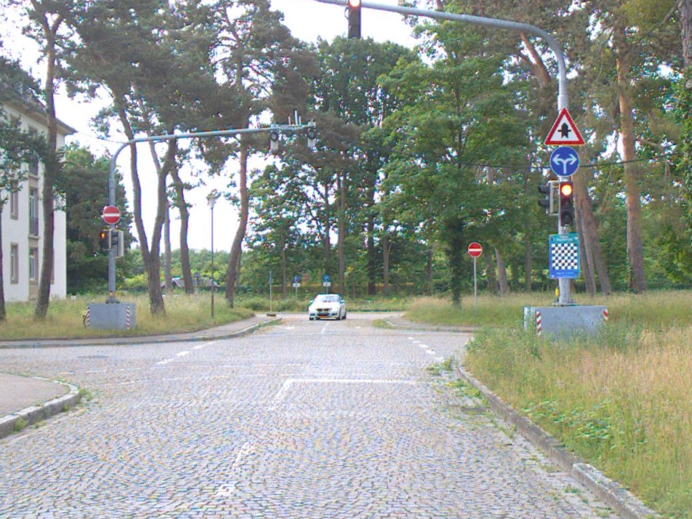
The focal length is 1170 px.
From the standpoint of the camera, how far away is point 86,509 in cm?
854

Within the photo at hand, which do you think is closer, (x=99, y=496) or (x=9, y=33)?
(x=99, y=496)

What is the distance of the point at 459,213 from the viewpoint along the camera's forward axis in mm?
50561

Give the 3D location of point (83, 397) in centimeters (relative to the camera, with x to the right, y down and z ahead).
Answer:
(-412, 207, 1853)

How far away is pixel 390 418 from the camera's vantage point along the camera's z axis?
558 inches

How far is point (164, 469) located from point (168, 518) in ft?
7.74

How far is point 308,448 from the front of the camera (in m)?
11.4

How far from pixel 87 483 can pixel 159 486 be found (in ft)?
2.47

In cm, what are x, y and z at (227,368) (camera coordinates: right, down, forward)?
(-236, 209, 2359)

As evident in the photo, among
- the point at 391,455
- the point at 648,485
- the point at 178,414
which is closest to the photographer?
the point at 648,485

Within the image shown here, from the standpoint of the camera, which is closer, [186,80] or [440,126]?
[186,80]

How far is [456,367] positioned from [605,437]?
41.2 feet

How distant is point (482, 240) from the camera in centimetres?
5372

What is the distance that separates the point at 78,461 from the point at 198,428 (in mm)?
2183

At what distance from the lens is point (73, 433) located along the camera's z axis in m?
13.4

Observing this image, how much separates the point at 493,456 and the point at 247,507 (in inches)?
145

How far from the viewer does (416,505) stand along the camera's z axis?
27.9 ft

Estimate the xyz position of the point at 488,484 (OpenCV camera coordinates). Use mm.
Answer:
(1175, 1758, 9574)

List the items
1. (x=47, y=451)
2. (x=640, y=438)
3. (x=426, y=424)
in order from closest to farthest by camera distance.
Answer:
(x=640, y=438) → (x=47, y=451) → (x=426, y=424)

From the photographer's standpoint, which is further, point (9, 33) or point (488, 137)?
point (488, 137)

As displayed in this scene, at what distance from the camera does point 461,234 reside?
177 feet

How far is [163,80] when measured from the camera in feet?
150

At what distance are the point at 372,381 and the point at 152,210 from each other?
74.9 feet
